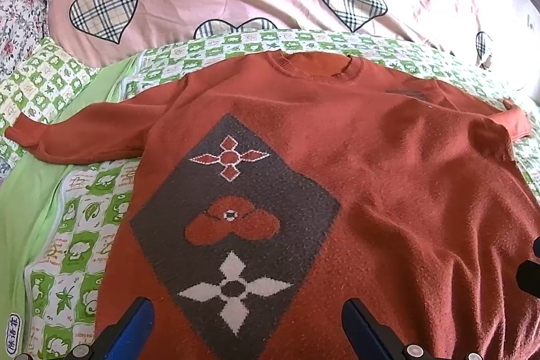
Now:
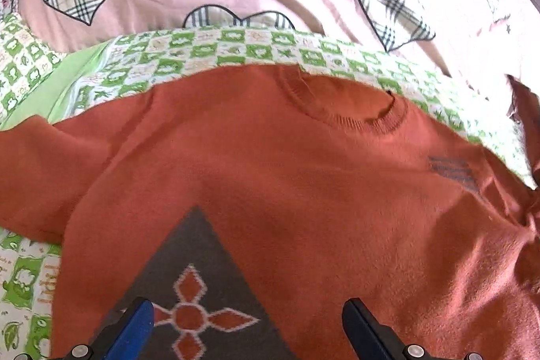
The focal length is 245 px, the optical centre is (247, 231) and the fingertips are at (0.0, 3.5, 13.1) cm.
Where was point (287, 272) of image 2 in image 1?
[287, 136]
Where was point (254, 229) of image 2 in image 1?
[263, 118]
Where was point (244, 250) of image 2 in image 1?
[259, 127]
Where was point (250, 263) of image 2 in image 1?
[263, 132]
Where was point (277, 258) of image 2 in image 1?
[279, 130]
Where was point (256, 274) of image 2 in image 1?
[267, 136]
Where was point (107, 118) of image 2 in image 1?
[157, 95]
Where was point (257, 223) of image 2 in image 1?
[265, 116]
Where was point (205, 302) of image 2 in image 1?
[238, 149]
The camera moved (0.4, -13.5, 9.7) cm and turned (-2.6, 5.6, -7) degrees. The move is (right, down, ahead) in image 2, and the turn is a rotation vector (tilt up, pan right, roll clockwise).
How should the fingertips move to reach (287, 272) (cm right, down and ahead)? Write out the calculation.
Match in image 1: (287, 136)
Lens distortion: too large to triangulate
Depth ≈ 13.8 cm
Right of the camera = (x - centre x) · depth / focal length = (287 - 247) · 13.8 / 245 = 2.3 cm
Down from the camera = (y - centre y) · depth / focal length = (272 - 231) · 13.8 / 245 = 2.3 cm
From the fingertips = (right, down, depth) - fingertips = (2.3, 2.3, 13.8) - (0.0, 3.5, 13.1) = (2.3, -1.2, 0.7) cm
Is that point where the fingertips would close? maybe
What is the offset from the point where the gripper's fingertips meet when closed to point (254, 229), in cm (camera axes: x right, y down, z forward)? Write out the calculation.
Match in image 1: (263, 118)
Lens distortion: too large to triangulate
Depth ≈ 14.8 cm
Right of the camera = (x - centre x) · depth / focal length = (254 - 247) · 14.8 / 245 = 0.4 cm
Down from the camera = (y - centre y) · depth / focal length = (229 - 231) · 14.8 / 245 = -0.1 cm
From the fingertips = (right, down, depth) - fingertips = (0.4, -0.1, 14.8) - (0.0, 3.5, 13.1) = (0.4, -3.6, 1.7) cm
Is that point where the fingertips would close? no
